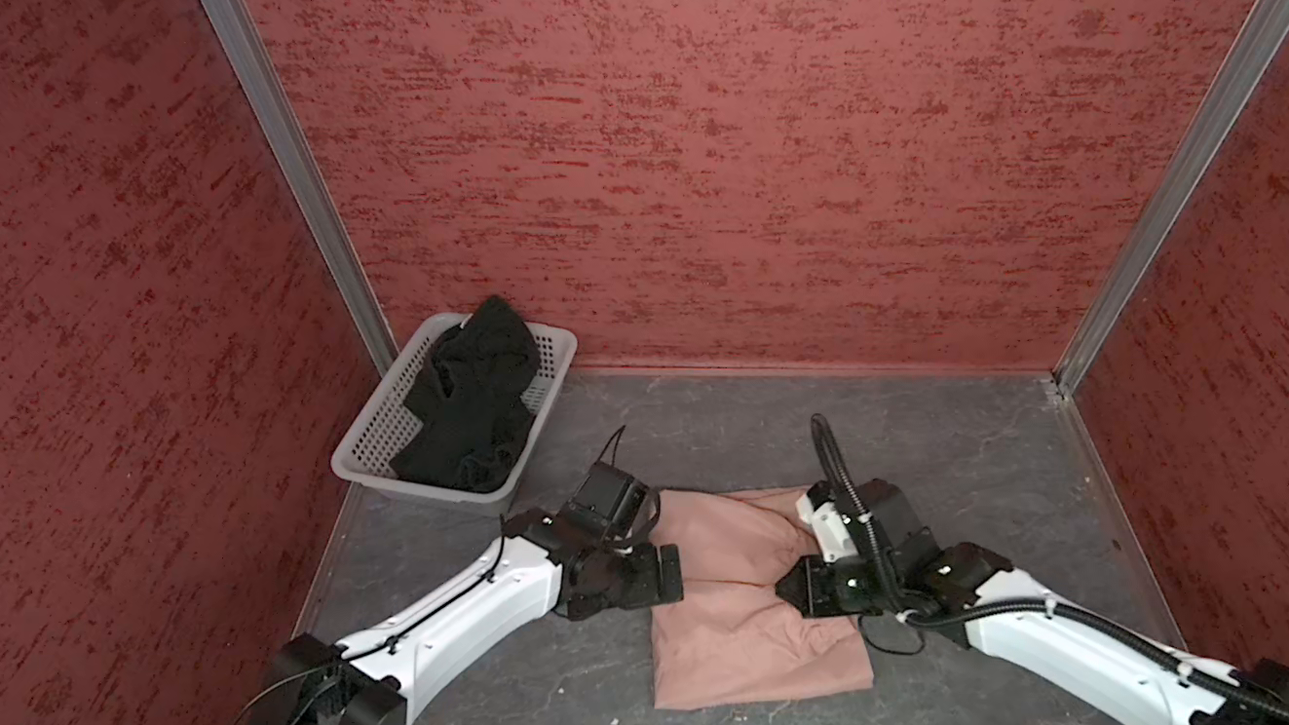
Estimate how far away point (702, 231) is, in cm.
104.1
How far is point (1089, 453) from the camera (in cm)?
120.2
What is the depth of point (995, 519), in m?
1.069
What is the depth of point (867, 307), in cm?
116.6
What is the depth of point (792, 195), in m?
0.998
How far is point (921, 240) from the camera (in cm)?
106.0
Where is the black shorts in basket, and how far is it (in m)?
(487, 360), 1.130 m
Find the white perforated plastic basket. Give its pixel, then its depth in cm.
(553, 346), 116.7 cm
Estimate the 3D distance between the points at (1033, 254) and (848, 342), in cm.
31.3
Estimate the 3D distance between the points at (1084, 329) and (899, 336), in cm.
30.4
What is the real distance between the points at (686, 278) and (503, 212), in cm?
28.8
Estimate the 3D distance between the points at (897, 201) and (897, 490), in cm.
53.0
